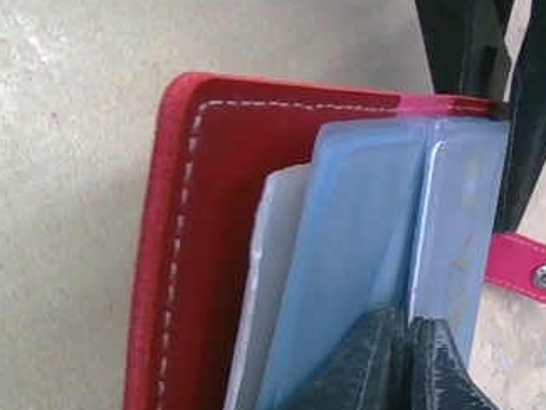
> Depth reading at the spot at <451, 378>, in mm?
100
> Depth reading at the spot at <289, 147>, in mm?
104
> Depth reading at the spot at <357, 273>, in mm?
120
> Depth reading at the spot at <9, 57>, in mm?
216
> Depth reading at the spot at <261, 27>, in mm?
254
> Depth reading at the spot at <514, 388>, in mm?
250
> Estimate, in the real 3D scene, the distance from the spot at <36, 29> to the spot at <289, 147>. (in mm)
142
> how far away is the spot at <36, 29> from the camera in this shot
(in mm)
222
